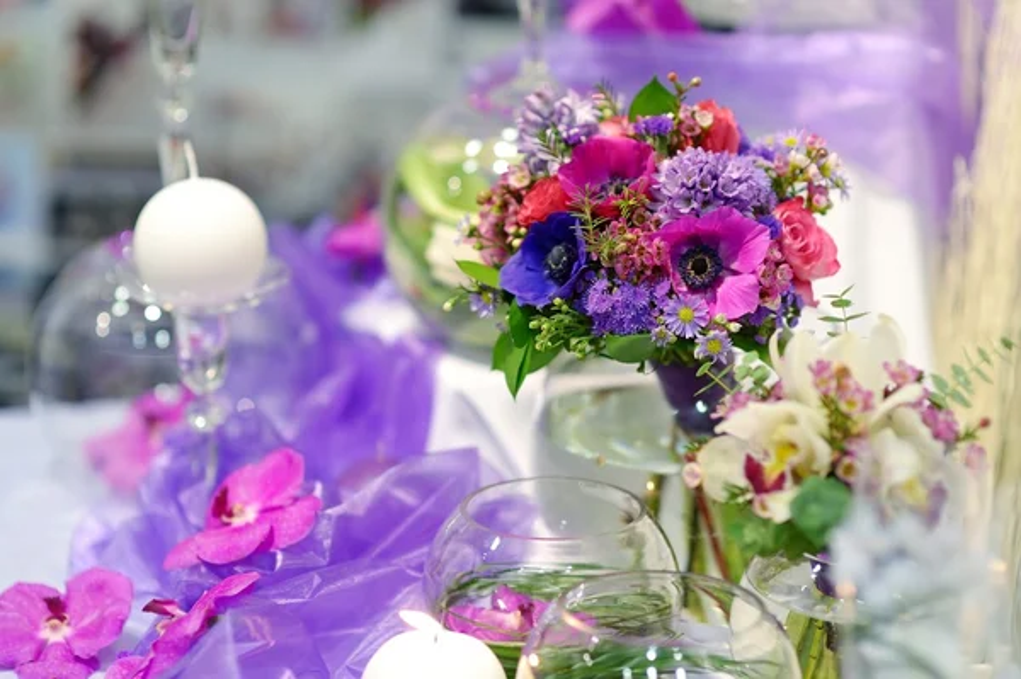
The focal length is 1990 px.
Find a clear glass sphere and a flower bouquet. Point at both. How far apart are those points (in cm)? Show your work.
Clear glass sphere: at (142, 365), depth ~ 155.4 cm
Flower bouquet: at (650, 242), depth ~ 110.2 cm
Offset across the image ~ 37.2 cm
Depth offset = 155.4 - 110.2 = 45.2 cm
Distance = sqrt(offset across the image**2 + depth offset**2) = sqrt(37.2**2 + 45.2**2) = 58.5 cm
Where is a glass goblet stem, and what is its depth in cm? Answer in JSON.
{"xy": [203, 370], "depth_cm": 139.0}
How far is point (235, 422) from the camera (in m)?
1.435
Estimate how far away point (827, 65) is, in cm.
157.1
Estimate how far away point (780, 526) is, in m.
1.041
